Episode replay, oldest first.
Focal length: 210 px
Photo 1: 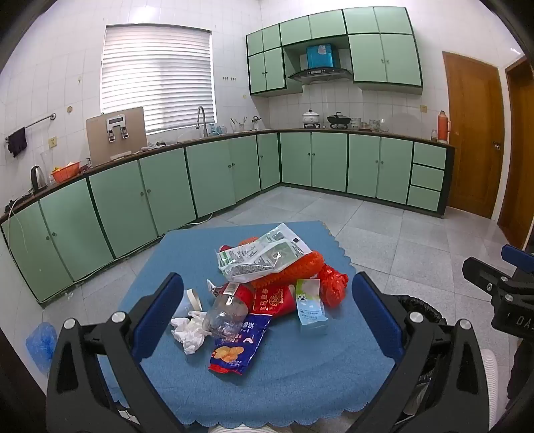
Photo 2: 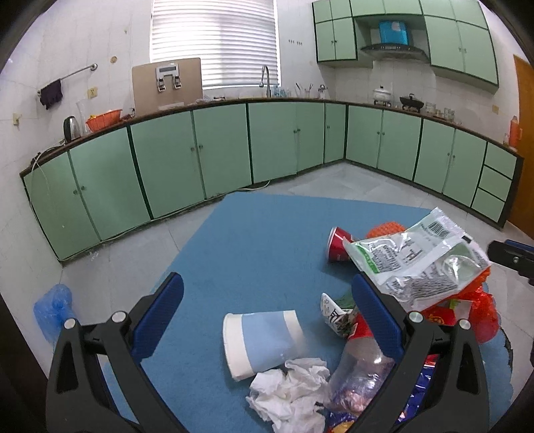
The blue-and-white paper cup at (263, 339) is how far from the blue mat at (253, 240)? 8.5 inches
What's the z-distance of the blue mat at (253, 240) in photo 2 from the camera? 14.4 inches
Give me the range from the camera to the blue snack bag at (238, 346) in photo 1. 10.9 inches
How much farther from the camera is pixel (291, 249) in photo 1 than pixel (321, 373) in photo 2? 9.0 inches
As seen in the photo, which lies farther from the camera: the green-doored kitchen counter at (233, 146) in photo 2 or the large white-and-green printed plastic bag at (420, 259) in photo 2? the green-doored kitchen counter
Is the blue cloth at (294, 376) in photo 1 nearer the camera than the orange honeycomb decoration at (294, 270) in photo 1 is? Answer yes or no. yes
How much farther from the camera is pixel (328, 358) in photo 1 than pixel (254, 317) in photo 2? 3.1 inches
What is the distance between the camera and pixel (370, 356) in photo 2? 4.8 inches
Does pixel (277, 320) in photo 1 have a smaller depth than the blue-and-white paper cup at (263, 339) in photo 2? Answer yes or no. no
